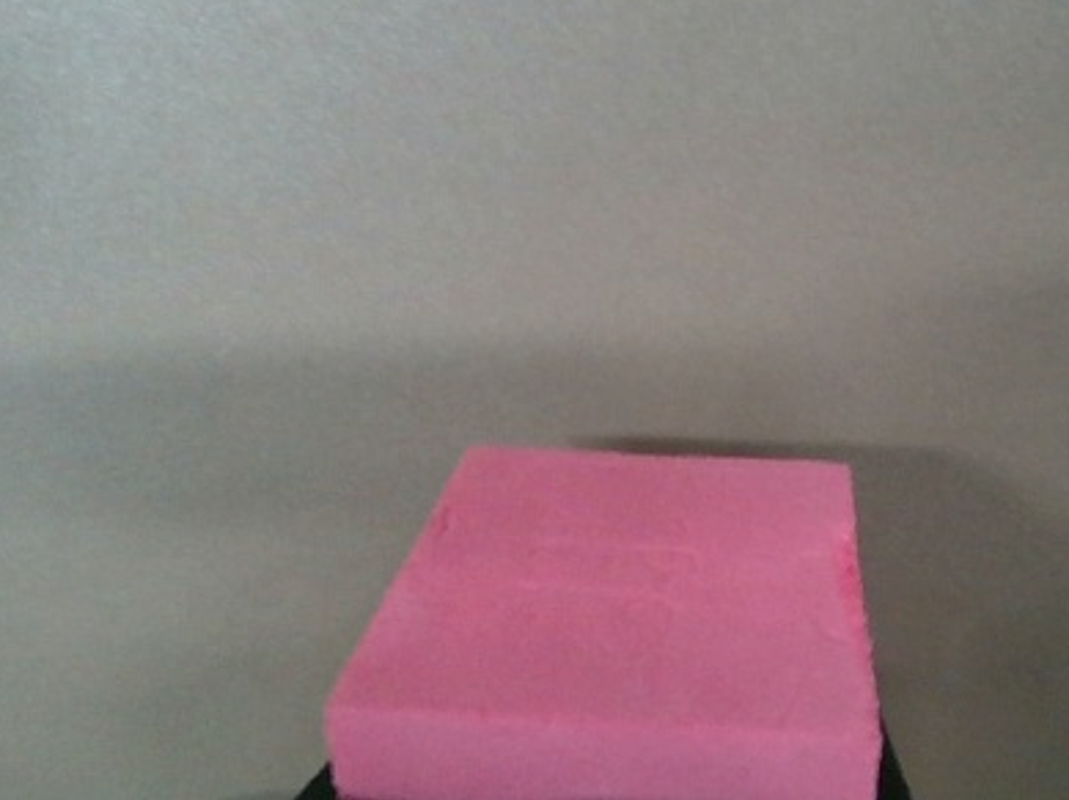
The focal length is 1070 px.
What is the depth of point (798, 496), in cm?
15.2
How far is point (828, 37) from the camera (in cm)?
17.0
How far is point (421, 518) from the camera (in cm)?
19.3
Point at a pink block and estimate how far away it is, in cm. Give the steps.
Pixel: (605, 732)
Edge pixels: (328, 734), (878, 734)
Size in the image = 878 − 328 = 550 px
Real size ≈ 5.8 cm
Depth = focal length × real size ÷ size in the image = 1070 × 5.8 ÷ 550 = 11.3 cm
